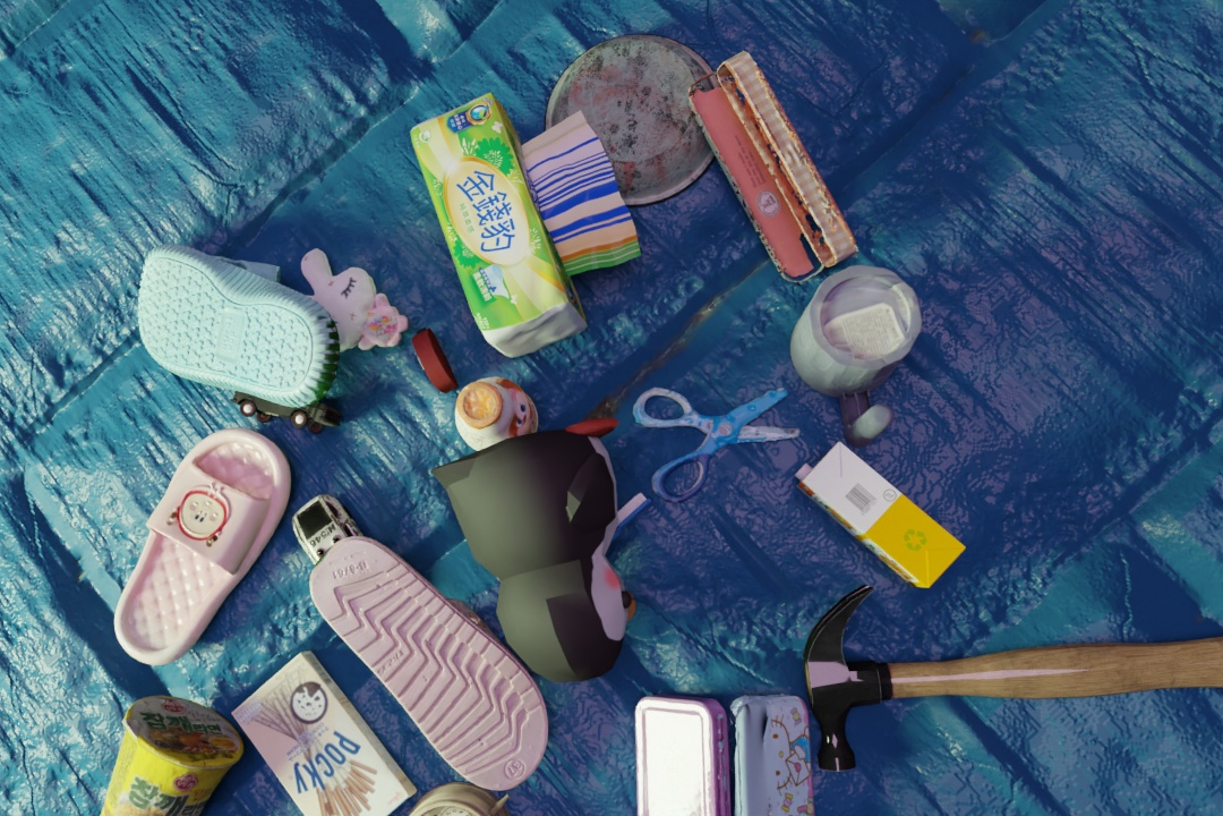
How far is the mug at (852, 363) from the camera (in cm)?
78.8
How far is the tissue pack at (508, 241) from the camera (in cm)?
85.1
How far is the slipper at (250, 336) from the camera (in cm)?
89.6
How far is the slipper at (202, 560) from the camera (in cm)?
89.7
